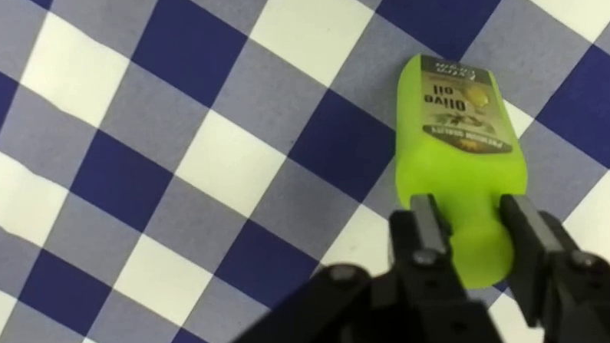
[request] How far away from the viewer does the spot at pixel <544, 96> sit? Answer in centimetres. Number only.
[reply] 24.2
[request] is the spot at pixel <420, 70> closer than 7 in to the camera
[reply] No.
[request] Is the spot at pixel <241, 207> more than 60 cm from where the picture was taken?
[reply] No.
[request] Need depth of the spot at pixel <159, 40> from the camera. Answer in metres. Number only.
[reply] 0.270
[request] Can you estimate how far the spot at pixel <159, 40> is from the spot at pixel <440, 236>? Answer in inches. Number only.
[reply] 7.2
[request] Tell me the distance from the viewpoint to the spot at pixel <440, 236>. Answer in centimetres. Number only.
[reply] 13.8
